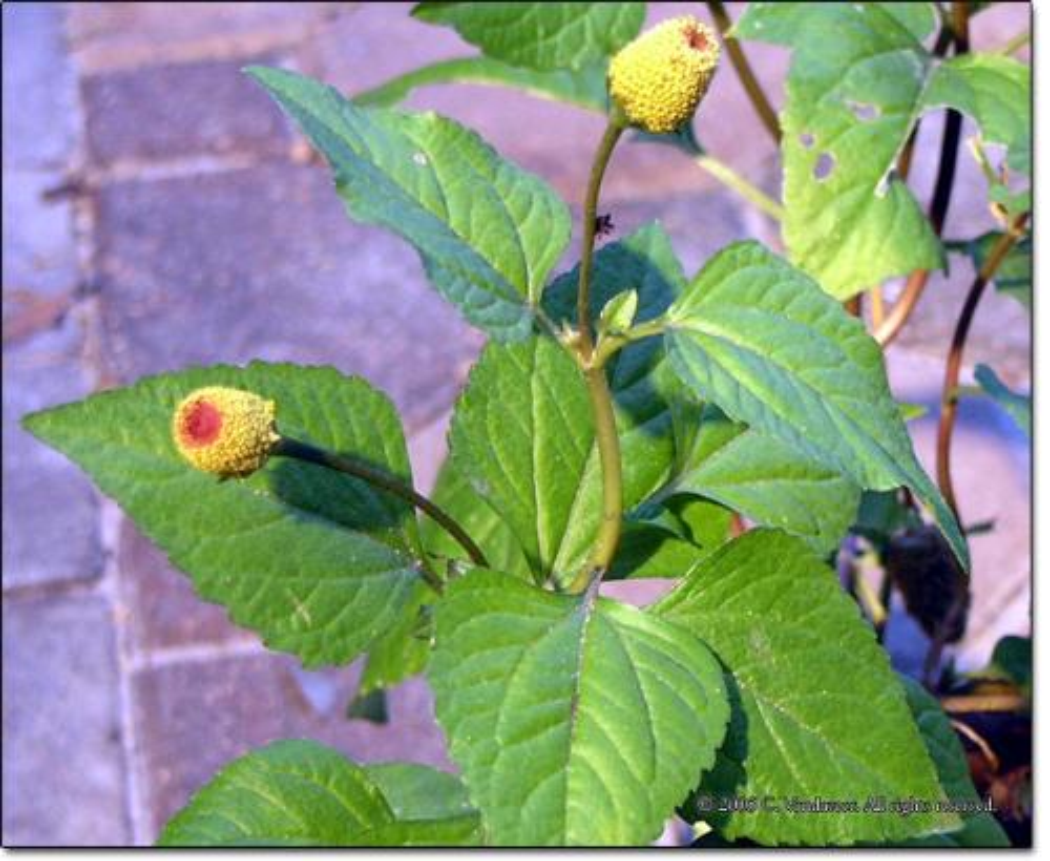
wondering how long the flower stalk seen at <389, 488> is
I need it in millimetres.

48 millimetres

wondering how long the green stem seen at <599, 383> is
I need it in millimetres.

91 millimetres

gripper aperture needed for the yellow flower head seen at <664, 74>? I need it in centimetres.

1.6 centimetres

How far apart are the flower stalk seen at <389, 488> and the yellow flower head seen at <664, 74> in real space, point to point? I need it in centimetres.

10.5 centimetres

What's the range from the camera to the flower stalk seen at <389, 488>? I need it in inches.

19.0 inches

